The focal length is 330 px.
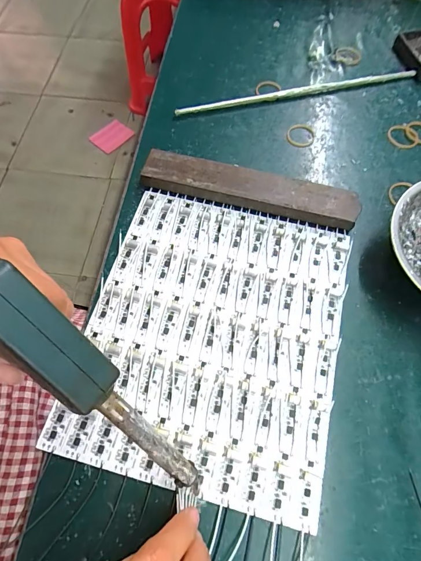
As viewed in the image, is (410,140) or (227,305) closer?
(227,305)

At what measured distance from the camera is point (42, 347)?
0.148 metres

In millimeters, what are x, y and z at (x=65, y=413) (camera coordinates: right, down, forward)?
(-106, 97, 242)

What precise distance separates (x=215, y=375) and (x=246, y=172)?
0.613ft

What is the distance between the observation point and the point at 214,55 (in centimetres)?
38.7

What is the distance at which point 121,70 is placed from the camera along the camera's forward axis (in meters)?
1.320

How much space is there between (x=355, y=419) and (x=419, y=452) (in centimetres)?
4.7

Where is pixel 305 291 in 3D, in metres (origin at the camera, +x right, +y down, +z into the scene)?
(0.080, 0.009, 0.279)

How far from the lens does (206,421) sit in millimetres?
242

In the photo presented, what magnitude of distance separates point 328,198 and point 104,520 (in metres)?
0.300

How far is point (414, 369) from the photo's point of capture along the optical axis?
0.841 feet

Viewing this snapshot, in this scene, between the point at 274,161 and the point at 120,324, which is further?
the point at 274,161

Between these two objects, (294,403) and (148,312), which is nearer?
(294,403)

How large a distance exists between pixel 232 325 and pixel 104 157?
45.90 inches

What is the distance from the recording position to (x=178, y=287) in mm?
284

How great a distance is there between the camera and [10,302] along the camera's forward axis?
0.471 ft

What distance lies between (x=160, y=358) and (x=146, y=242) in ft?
0.346

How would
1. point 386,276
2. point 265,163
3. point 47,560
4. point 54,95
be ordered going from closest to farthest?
point 47,560 → point 386,276 → point 265,163 → point 54,95

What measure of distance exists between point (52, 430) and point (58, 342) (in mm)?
123

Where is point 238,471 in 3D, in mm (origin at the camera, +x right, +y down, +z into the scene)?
(19, 131, 229)

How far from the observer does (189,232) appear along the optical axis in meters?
0.305

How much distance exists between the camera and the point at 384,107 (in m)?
0.356

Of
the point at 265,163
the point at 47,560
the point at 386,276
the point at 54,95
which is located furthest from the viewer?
the point at 54,95
